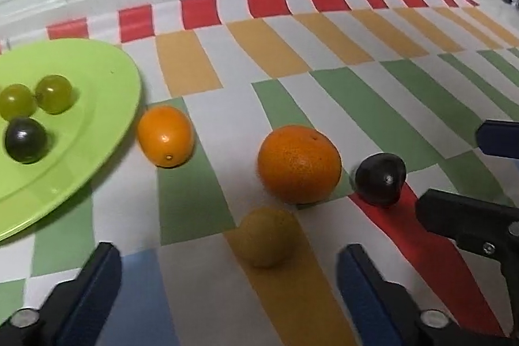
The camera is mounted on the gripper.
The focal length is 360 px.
1. Looking at the picture, what's the actual width of the tan round fruit @ (267, 236) (mm)? Tell me briefly.
Somewhere near 31 mm.
2. Which is more close to camera, the green plate @ (95, 86) or the tan round fruit @ (267, 236)? Tell me briefly.
Should be the tan round fruit.
3. What is the depth value of the dark plum @ (379, 179) (mm)? Tell me briefly.
Approximately 163 mm.
